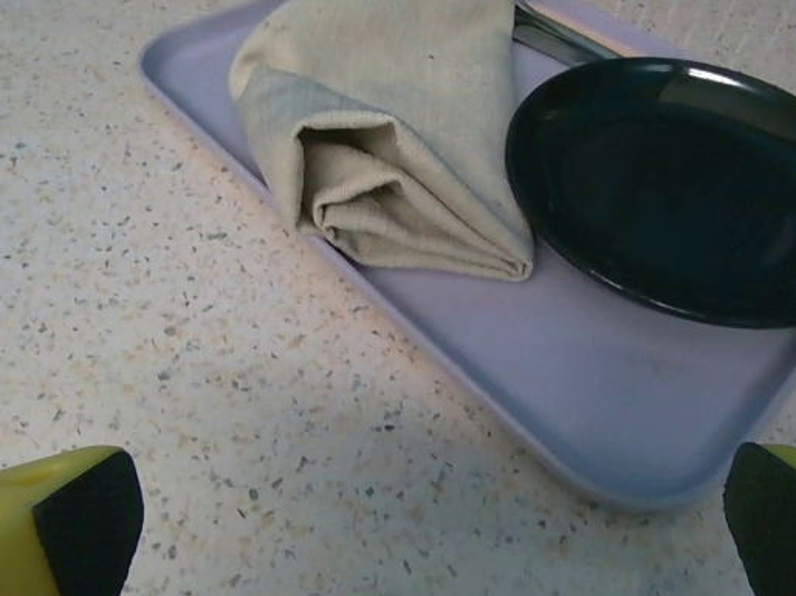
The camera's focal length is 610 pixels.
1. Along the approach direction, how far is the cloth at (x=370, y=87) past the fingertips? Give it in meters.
Estimated 0.205 meters.
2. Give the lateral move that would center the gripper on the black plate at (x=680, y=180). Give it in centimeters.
10.5 centimeters right, more or less.
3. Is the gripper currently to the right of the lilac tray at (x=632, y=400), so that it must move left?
No.
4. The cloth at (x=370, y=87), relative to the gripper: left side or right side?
Left, no doubt.
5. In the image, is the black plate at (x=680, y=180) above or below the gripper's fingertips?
In the image, the black plate at (x=680, y=180) is above the gripper's fingertips.
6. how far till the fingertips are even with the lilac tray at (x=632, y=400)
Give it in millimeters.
Around 84 millimeters to go.
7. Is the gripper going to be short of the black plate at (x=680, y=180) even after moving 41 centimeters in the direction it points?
No.
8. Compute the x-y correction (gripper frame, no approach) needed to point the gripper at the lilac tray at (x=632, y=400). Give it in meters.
It's 0.065 meters right and 0.055 meters down.
